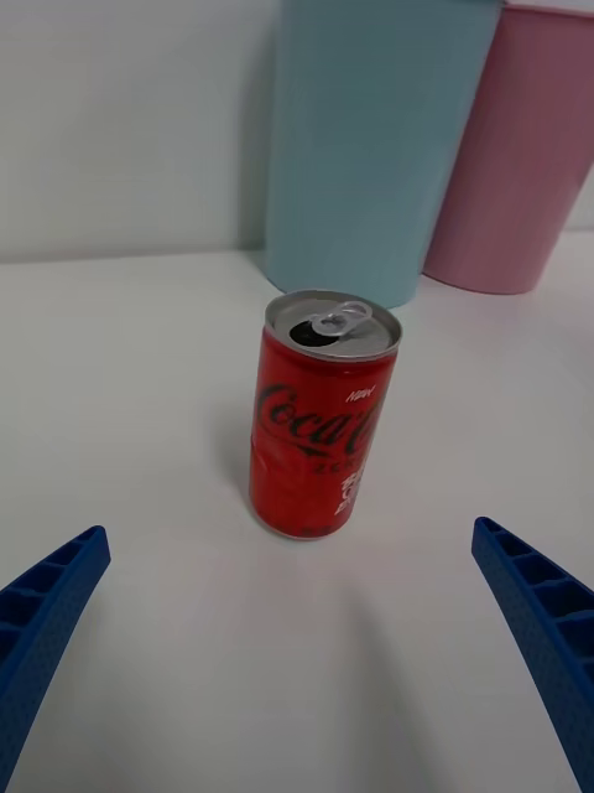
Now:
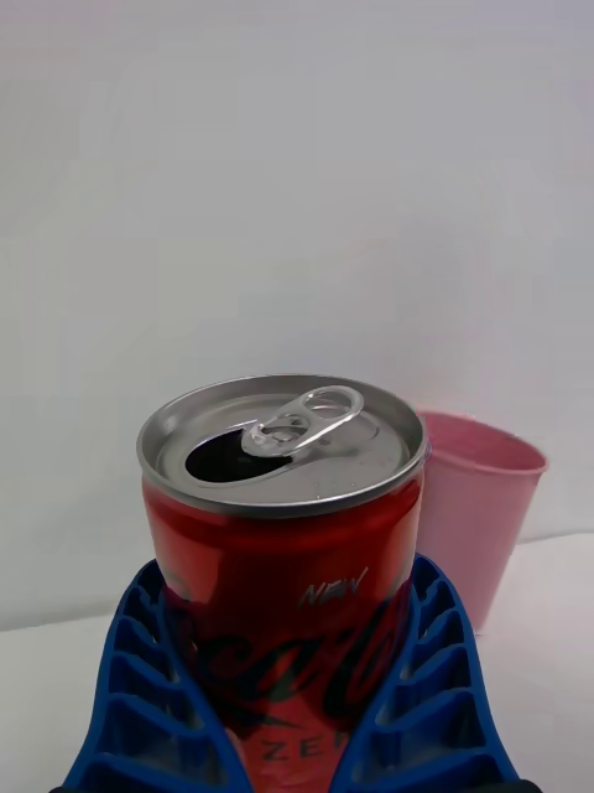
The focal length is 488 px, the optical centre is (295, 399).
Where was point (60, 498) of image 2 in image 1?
[80, 84]
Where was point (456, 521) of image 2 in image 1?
[546, 94]
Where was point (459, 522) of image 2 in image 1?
[551, 95]
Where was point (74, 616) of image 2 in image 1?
[121, 248]
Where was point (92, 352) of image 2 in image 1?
out of view
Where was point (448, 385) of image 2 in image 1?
out of view
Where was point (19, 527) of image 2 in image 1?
[42, 120]
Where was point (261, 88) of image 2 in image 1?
out of view
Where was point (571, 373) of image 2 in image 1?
out of view
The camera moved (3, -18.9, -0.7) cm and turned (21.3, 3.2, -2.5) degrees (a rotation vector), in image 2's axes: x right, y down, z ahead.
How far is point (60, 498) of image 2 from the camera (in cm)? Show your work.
Same point in image 1: (80, 84)
Lens distortion: small
Without the rotation = (80, 84) rotated by (-21.3, -3.2, 2.5) degrees = (90, 287)
Shift in y = 287 - 498 = -211 px
Pixels from centre = 287 - 399 = -112 px
Depth = (focal length * move down - pixels from centre * move ahead) / shift = (488 * (-18.9) - (-112) * (-0.7)) / (-211) = (-9223.2 - 78.4) / (-211) = -9301.6 / (-211) = 44.1 cm
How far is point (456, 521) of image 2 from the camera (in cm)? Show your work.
Same point in image 1: (546, 94)
Lens distortion: small
Without the rotation = (546, 94) rotated by (-21.3, -3.2, 2.5) degrees = (489, 319)
Shift in y = 319 - 521 = -202 px
Pixels from centre = 319 - 399 = -80 px
Depth = (focal length * move down - pixels from centre * move ahead) / shift = (488 * (-18.9) - (-80) * (-0.7)) / (-202) = (-9223.2 - 56) / (-202) = -9279.2 / (-202) = 45.9 cm
